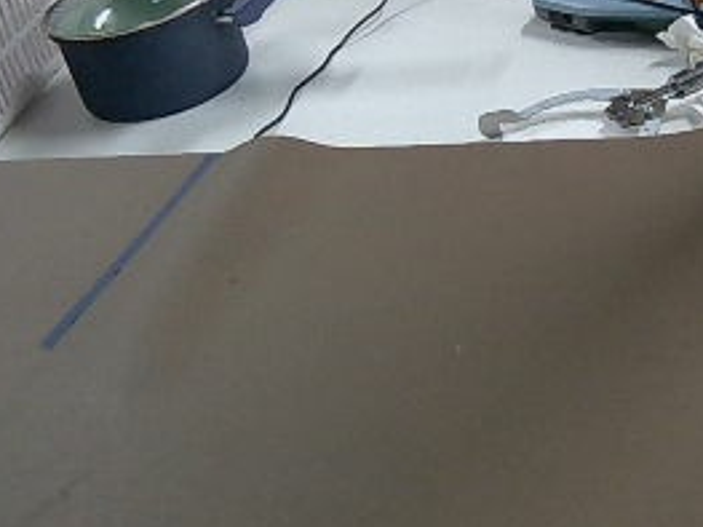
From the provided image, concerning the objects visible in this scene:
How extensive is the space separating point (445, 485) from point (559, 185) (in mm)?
223

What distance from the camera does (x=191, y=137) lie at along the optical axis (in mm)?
1089

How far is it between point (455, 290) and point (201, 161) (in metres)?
0.26

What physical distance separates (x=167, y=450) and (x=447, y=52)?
614 mm

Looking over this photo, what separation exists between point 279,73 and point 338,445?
0.67 m

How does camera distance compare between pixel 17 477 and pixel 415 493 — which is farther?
pixel 17 477

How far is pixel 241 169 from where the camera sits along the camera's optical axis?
0.78 metres

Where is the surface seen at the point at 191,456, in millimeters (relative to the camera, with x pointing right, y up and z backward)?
(-69, -84, -567)

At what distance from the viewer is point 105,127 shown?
114.4 centimetres

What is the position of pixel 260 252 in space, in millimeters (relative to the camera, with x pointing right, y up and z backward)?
(-49, 6, -695)

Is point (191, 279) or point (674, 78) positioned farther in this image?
point (674, 78)

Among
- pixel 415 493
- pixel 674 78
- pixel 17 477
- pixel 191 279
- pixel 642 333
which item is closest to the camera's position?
pixel 415 493

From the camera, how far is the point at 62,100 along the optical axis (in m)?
1.22

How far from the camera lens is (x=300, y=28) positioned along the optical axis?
1.24 metres

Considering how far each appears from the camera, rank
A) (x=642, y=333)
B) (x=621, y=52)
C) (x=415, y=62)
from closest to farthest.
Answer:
(x=642, y=333), (x=621, y=52), (x=415, y=62)

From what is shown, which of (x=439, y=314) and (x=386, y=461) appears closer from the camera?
(x=386, y=461)

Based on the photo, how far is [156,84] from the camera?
1121 millimetres

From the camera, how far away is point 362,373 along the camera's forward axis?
0.58 metres

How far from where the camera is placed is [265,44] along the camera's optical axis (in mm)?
1222

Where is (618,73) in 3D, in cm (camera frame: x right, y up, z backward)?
(21.6, 15.4, -97.9)

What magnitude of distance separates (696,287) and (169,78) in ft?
2.19

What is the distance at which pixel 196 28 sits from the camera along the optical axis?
1115 mm

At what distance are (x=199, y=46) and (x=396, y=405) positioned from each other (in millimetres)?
641
